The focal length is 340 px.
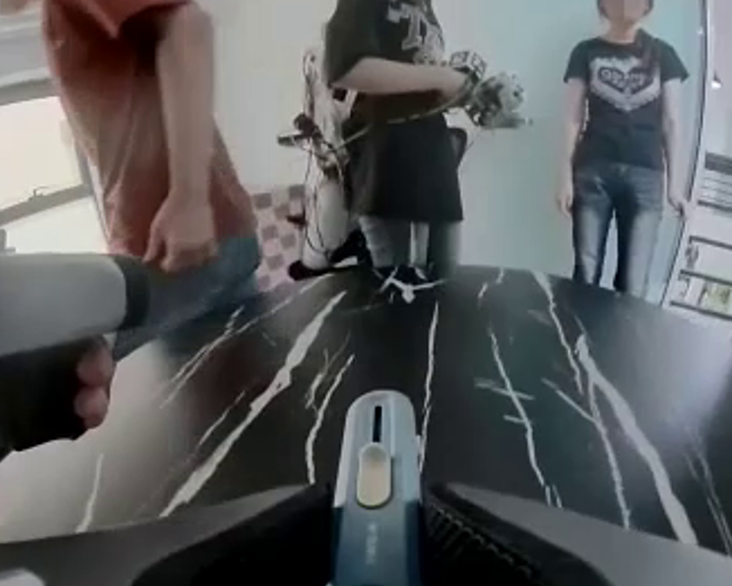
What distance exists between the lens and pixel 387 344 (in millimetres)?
375

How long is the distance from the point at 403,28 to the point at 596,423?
871mm

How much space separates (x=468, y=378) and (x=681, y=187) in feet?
4.271

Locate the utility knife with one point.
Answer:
(376,535)

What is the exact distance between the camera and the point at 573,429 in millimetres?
233

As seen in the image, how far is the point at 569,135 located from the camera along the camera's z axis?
1.140 m

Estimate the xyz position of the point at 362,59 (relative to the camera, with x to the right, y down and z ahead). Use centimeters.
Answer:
(-1.3, -51.3, 67.9)

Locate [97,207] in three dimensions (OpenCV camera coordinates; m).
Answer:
(-2.202, -0.732, 2.412)

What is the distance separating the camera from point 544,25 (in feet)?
3.818

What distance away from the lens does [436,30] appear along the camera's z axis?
2.472 ft

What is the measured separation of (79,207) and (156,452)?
3.084m

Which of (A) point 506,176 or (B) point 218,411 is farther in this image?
(A) point 506,176

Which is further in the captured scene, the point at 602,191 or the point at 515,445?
the point at 602,191

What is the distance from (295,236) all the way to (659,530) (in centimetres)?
162.1

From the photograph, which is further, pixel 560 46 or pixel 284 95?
pixel 284 95

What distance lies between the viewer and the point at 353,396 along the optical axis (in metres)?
0.303

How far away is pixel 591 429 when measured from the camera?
22.8cm

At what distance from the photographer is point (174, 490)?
221 mm
